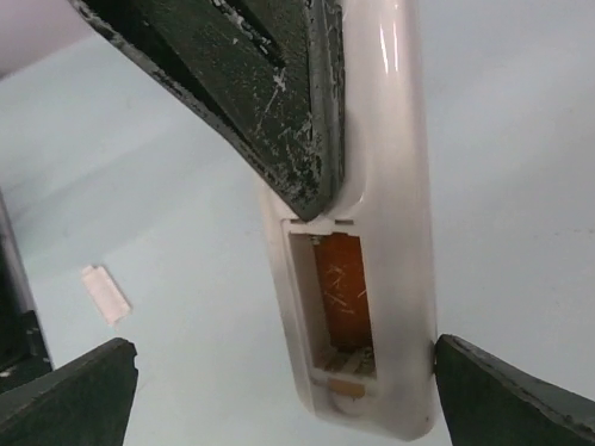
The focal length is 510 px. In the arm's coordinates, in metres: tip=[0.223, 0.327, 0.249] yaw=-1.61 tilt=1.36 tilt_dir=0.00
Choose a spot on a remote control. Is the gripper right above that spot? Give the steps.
Remote control: at (396, 179)
Going straight down, the gripper lands at: (289, 359)
Error right in the picture ≈ 0.033 m
Error up in the picture ≈ 0.023 m
Picture right, in the arm's axes = (cos(yaw), sin(yaw)) = (cos(-1.61), sin(-1.61)) = (-0.039, -0.999)
Picture up, in the arm's axes = (-sin(yaw), cos(yaw)) = (0.999, -0.039)
Move = error right × picture right + error up × picture up = 0.033 × (-0.039, -0.999) + 0.023 × (0.999, -0.039) = (0.022, -0.034) m
New position = tip + move = (0.223, 0.327) + (0.022, -0.034) = (0.245, 0.293) m
Length of the move = √(0.022² + (-0.034)²) = 0.040 m
Lined up (within 0.02 m)? 0.040 ≥ 0.02, so no
